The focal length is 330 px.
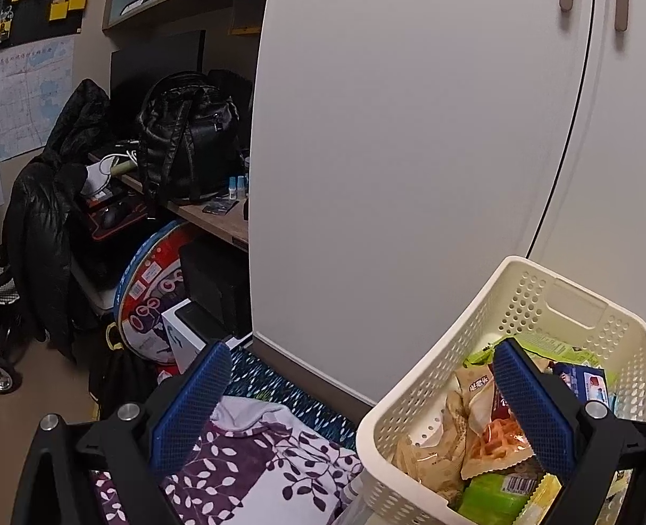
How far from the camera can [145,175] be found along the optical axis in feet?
2.342

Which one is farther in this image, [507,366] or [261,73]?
[261,73]

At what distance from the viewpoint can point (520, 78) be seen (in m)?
0.254

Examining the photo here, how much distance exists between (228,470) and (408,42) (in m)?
0.750

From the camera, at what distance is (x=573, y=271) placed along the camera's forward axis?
297 mm

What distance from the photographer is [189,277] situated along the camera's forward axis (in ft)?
2.630

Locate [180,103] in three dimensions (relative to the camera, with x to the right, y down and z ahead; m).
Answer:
(-0.366, -0.387, 0.694)

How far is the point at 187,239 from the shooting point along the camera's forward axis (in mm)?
833

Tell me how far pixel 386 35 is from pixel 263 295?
20.30 inches

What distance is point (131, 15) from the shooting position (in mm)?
897

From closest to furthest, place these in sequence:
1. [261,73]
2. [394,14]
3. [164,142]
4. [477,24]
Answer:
1. [477,24]
2. [394,14]
3. [261,73]
4. [164,142]

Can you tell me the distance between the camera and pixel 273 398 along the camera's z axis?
682 millimetres

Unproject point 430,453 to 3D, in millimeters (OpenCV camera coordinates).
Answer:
(73, 138, 198)

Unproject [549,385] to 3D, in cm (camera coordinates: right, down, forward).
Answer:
(6.3, 3.6, 7.3)

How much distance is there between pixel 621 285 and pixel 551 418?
0.347 metres

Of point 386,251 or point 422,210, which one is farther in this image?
point 386,251

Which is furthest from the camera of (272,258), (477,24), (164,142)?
(164,142)

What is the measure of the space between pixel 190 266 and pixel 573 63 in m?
0.831

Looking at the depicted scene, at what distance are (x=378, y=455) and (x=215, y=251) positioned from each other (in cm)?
71.1

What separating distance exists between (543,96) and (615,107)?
84mm

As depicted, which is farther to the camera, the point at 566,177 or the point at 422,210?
the point at 422,210

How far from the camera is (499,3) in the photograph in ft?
0.741

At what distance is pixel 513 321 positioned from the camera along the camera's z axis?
1.086 feet
